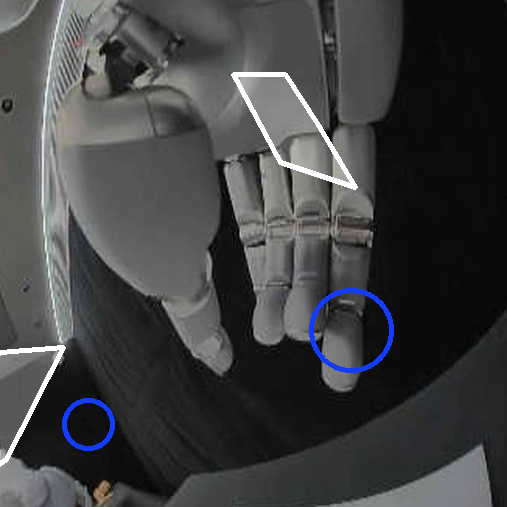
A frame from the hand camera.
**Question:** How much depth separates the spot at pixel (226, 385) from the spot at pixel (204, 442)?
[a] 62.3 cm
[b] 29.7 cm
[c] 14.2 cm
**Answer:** [c]

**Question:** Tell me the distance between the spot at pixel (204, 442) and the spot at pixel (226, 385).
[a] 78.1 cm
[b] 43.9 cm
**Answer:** [b]

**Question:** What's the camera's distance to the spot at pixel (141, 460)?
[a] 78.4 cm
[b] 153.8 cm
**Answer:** [b]

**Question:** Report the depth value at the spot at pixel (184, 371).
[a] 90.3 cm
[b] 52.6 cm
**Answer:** [a]

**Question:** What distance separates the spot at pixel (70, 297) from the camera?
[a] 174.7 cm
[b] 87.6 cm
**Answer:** [a]

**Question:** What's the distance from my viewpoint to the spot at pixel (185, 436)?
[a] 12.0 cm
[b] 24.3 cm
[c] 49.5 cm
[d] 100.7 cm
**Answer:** [d]

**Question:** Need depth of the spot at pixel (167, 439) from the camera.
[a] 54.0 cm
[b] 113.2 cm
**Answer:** [b]

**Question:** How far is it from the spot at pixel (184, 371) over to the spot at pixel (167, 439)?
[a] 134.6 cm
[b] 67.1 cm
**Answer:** [b]

